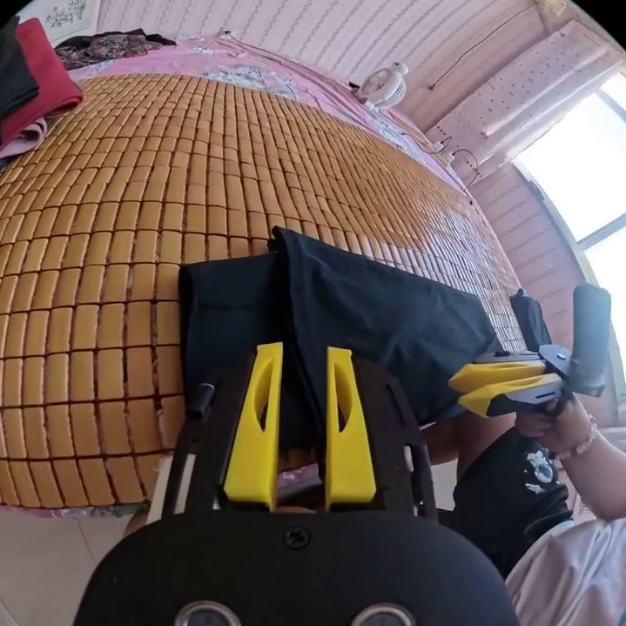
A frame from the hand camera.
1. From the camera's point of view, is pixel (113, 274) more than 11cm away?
Yes
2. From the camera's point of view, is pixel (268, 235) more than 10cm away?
Yes
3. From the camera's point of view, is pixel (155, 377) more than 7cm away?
Yes
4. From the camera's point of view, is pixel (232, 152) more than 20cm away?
Yes
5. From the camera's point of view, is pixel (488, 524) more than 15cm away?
Yes
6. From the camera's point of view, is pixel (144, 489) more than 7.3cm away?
Yes
